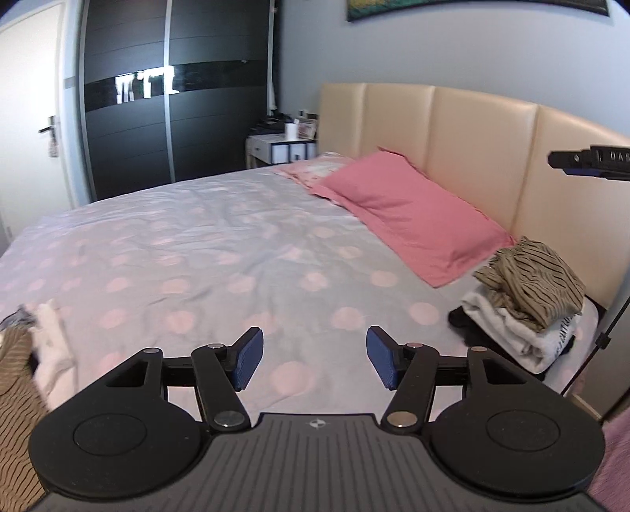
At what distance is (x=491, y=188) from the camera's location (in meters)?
0.902

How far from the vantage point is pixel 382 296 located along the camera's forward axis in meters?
0.657

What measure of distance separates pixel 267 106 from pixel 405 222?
6.552 ft

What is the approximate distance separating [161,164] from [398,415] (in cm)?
254.9

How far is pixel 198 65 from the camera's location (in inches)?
72.28

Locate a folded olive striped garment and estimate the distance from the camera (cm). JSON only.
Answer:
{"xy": [536, 282], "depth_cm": 40.3}

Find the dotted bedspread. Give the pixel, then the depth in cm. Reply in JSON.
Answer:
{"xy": [197, 252], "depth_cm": 80.0}

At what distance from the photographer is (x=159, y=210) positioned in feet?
3.568

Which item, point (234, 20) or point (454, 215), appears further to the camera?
point (234, 20)

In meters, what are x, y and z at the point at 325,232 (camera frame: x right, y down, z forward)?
(0.025, -0.097, 0.935)

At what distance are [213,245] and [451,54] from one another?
3.921ft

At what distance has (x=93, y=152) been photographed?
68.46 inches

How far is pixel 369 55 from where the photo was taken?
1310mm

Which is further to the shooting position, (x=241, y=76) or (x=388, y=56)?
(x=241, y=76)

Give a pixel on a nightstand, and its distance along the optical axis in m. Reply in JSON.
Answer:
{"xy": [282, 148], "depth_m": 1.802}

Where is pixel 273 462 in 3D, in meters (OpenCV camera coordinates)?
(-0.009, 0.039, 0.047)

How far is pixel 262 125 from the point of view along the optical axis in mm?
2180

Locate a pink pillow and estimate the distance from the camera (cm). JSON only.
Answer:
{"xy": [406, 209], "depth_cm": 91.8}

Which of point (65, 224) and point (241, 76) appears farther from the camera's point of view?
point (241, 76)

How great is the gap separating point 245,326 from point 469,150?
3.170 feet

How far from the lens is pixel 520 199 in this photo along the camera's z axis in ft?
2.646

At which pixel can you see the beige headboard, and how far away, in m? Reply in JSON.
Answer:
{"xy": [473, 138], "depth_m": 0.906}

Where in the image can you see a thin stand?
(603,339)
